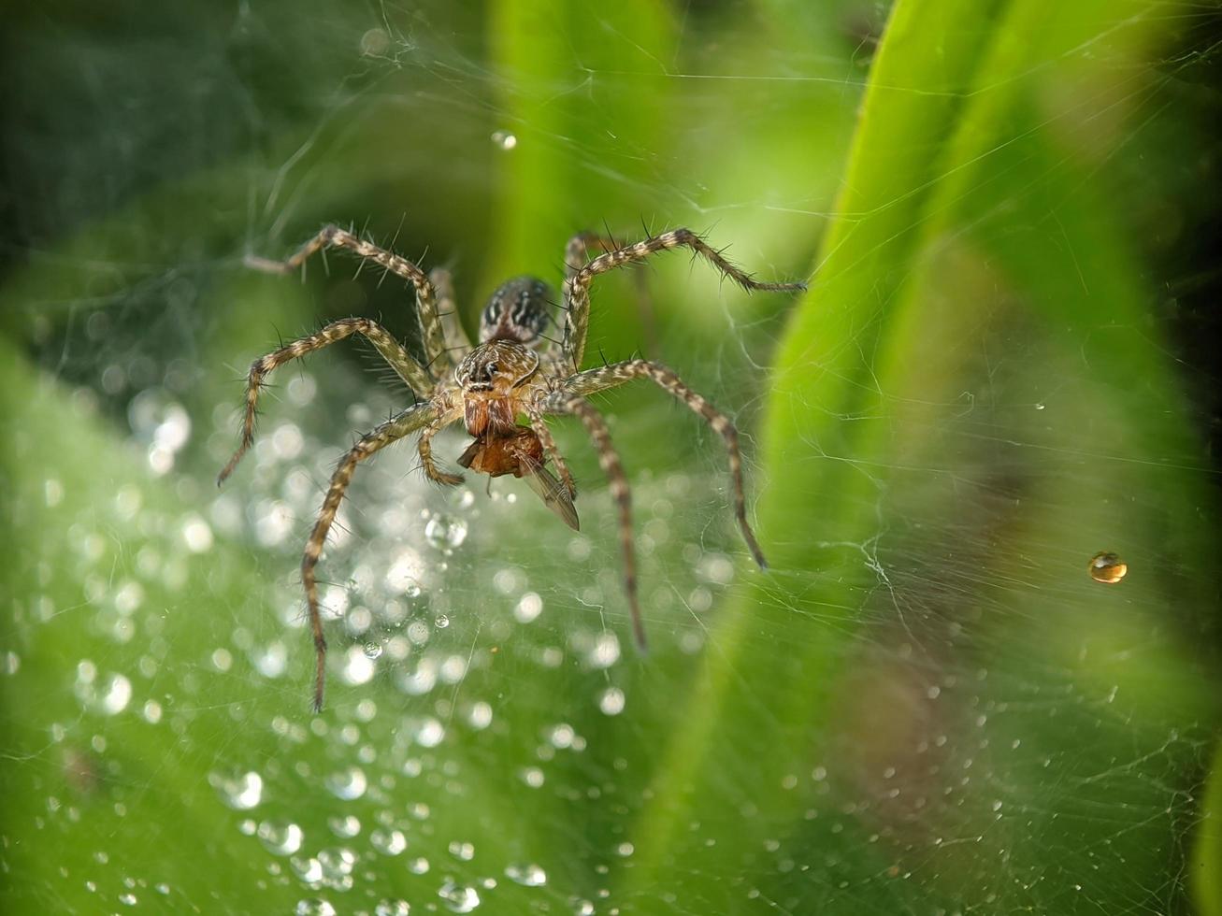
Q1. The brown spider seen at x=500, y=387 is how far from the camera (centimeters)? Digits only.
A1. 4.5

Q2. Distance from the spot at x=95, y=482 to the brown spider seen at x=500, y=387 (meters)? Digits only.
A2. 0.019

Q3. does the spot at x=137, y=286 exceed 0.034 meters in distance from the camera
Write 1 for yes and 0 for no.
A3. 1

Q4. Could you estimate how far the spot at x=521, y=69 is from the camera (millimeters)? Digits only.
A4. 44

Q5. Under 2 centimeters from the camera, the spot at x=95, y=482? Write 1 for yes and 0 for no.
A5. 0

